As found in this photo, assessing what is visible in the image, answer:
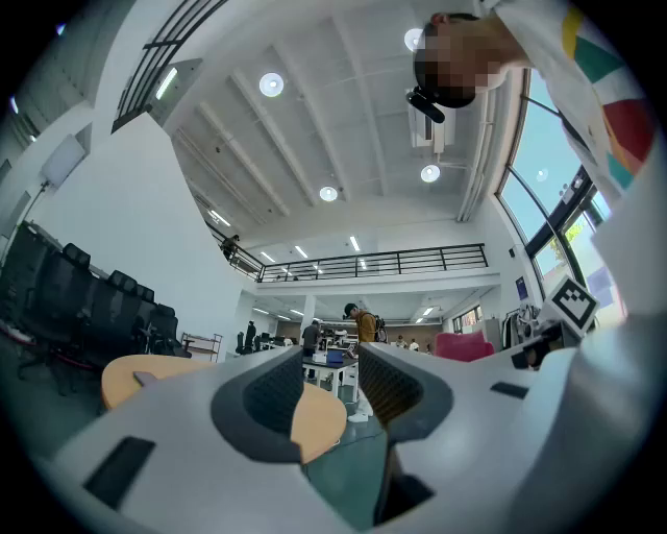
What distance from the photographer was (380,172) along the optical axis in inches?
174.56

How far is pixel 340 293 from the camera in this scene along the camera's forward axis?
467.5 cm

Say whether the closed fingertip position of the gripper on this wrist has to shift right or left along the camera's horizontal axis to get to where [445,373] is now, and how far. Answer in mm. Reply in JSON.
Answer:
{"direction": "right", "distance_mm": 46}

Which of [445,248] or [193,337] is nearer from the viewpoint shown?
[193,337]

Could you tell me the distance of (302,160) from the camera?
4.645 meters

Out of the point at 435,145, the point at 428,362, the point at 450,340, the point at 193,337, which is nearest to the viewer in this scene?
the point at 428,362

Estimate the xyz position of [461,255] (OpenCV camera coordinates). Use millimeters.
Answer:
(4043, -370, 4159)

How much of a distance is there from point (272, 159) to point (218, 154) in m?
1.902

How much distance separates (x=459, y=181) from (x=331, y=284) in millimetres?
5465

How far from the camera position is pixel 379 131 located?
3.353m

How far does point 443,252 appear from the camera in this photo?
4.373 m

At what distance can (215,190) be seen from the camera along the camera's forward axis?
16.225ft

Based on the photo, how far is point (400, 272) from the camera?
184.88 inches

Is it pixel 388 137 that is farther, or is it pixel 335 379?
pixel 388 137

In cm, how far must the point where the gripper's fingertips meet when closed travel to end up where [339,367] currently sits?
204.9

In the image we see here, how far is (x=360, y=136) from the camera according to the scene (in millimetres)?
3658

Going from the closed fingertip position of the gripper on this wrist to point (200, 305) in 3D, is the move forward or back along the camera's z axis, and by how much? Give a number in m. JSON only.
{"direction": "forward", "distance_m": 2.490}

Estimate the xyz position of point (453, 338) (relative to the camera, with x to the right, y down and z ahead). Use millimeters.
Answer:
(156, 92, 163)

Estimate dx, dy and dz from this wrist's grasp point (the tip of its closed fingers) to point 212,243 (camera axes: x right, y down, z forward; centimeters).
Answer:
(-259.6, -55.3, 277.9)

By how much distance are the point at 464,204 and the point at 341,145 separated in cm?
432.9

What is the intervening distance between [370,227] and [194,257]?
505.8 centimetres

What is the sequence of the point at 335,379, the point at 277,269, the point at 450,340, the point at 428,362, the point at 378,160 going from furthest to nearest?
the point at 277,269 > the point at 378,160 > the point at 335,379 > the point at 450,340 > the point at 428,362

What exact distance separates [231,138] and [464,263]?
818.8 cm

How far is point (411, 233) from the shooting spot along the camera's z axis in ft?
16.474

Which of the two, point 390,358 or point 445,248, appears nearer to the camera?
point 390,358

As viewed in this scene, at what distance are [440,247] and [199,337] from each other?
21.948 ft

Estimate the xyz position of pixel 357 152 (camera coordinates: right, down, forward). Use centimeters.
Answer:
(76.3, -344.5, 412.7)
